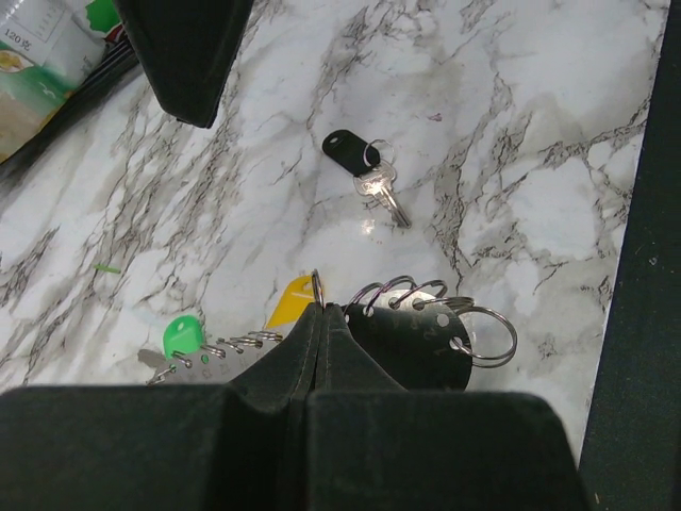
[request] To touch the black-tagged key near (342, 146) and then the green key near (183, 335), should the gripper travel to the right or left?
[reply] left
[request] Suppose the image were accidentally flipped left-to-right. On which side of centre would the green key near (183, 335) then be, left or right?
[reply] right
